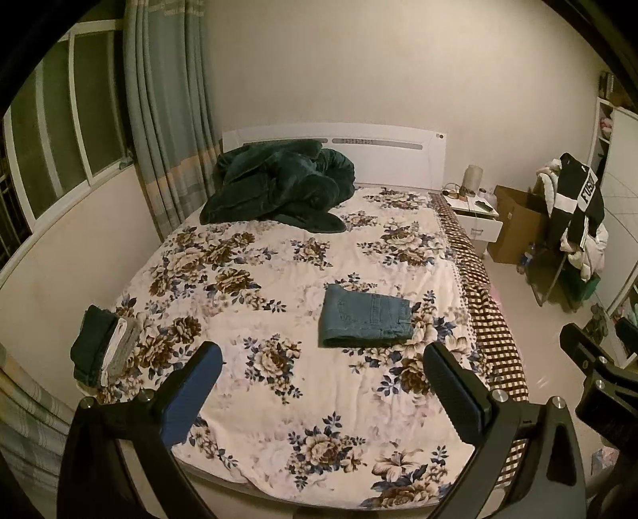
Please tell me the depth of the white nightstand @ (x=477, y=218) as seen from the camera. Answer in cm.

183.0 cm

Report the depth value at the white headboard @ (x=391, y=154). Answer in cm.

209.8 cm

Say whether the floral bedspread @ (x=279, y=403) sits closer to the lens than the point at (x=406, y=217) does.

yes

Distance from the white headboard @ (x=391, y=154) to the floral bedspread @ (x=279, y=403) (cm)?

224.4 cm

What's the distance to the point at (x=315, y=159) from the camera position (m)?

1.733 m

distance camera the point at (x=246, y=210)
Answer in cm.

162.9 cm

